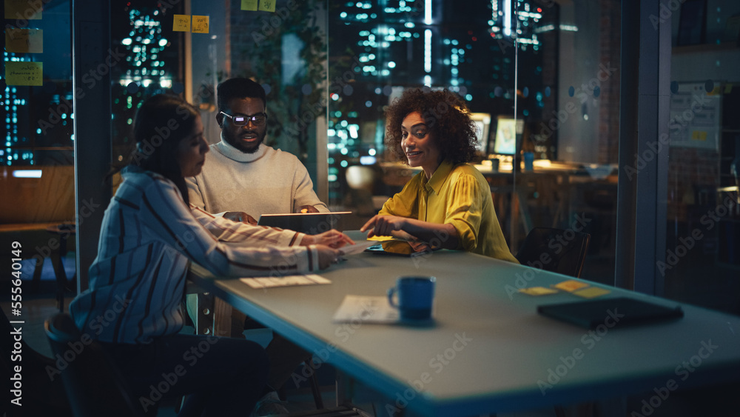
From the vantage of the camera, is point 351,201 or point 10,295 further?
point 351,201

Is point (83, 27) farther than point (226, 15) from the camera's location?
No

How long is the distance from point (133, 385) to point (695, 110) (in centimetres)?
442

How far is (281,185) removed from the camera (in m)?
3.19

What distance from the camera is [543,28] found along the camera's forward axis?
6945mm

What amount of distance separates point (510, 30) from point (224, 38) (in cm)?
369

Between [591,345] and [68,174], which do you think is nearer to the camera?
[591,345]

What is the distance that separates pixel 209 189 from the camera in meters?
3.07

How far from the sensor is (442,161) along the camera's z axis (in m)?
2.68

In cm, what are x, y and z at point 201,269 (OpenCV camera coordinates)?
(-51, 18, 202)

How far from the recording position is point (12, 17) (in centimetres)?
335

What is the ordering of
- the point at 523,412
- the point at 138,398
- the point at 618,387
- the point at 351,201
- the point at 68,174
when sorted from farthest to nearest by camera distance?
1. the point at 351,201
2. the point at 68,174
3. the point at 523,412
4. the point at 138,398
5. the point at 618,387

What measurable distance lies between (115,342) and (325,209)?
1.49 m

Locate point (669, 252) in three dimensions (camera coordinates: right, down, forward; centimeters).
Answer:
(246, 36, 552)

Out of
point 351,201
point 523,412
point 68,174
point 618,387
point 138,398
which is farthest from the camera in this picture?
point 351,201

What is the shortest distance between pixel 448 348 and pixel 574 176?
5.90 m

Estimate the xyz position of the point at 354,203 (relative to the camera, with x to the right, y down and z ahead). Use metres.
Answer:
(-0.13, -0.04, 5.39)

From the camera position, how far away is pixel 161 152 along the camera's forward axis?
74.2 inches

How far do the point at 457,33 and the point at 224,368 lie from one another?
6.13 meters

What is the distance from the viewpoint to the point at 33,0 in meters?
3.38

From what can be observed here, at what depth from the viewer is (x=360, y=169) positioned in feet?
18.5

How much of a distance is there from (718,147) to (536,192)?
2132mm

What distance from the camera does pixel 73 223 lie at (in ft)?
12.2
